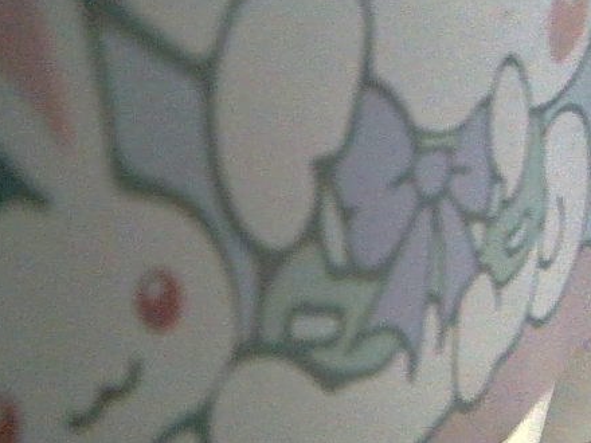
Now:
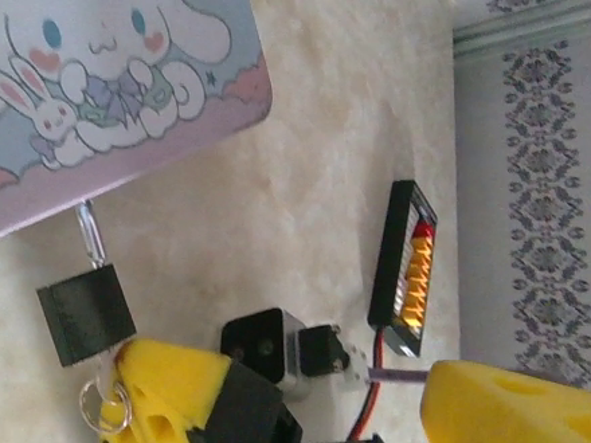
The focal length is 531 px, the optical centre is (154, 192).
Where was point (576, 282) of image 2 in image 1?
out of view
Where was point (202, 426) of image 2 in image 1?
out of view
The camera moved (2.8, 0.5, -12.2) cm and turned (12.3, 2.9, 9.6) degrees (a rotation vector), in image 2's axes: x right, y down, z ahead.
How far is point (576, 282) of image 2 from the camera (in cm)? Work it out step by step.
Match in image 1: out of view, so can't triangulate
Depth ≈ 57.5 cm
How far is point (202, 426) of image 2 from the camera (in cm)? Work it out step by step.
Match in image 1: out of view, so can't triangulate
Depth ≈ 17.2 cm
